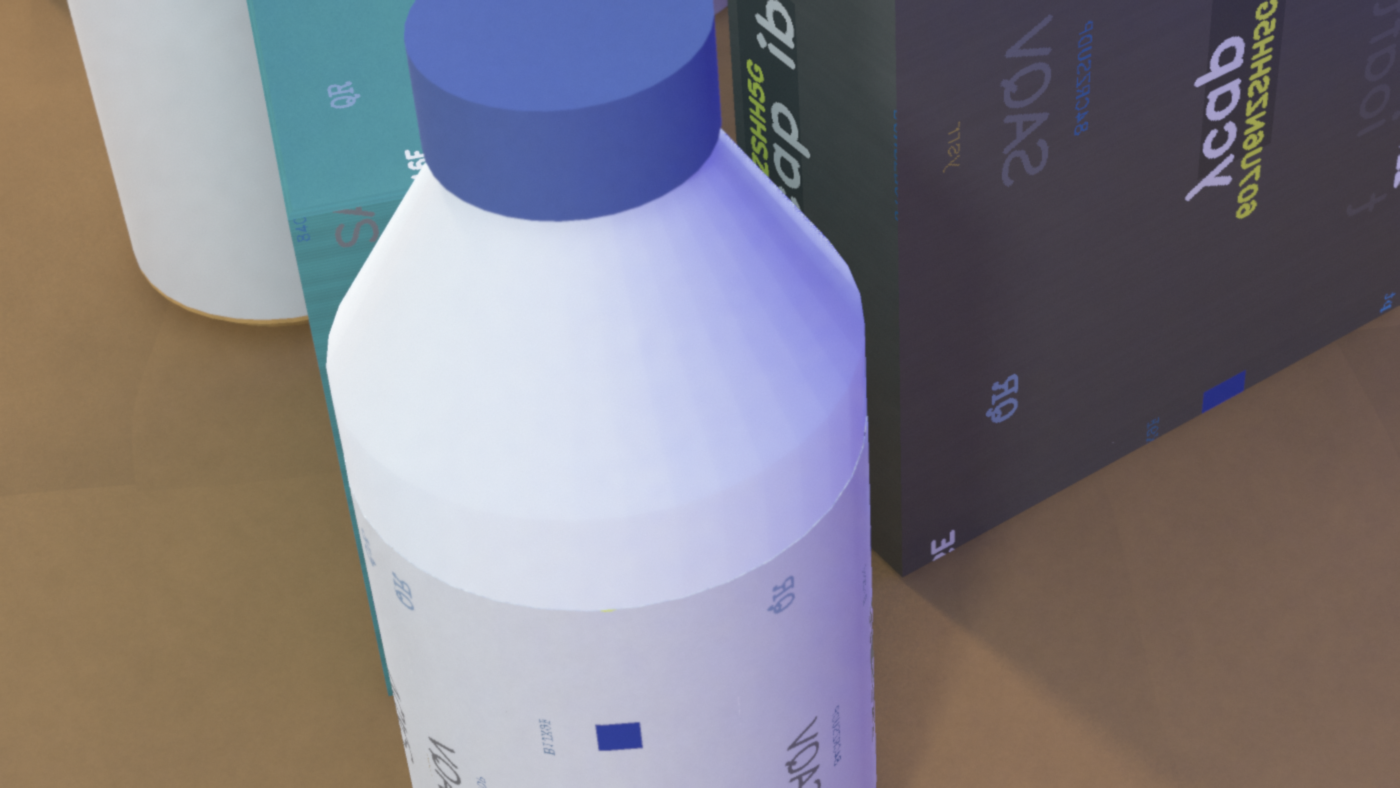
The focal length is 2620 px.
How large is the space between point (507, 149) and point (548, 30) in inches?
0.54

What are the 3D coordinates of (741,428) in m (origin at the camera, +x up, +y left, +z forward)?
(-0.003, -0.004, 0.260)

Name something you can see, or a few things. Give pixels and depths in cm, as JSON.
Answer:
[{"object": "bottle", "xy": [606, 423], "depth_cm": 25.6}]

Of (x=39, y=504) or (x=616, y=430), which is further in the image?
(x=39, y=504)

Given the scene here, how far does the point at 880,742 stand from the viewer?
0.352 meters

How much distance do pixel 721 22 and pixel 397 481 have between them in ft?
0.758

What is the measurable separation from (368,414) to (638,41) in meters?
0.049

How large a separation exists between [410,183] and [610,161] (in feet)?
0.220

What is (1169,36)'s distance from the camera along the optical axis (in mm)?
340

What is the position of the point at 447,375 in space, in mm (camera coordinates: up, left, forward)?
(2, 25, 260)

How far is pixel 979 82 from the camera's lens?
32.4cm

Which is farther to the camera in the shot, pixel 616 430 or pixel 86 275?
pixel 86 275

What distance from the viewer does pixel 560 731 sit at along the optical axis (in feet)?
0.919

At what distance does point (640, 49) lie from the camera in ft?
0.814

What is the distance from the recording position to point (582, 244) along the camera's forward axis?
0.830ft

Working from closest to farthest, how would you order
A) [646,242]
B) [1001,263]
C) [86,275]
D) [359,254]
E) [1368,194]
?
[646,242], [359,254], [1001,263], [1368,194], [86,275]

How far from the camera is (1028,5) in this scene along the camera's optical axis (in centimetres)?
32.1

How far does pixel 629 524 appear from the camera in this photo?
0.259m
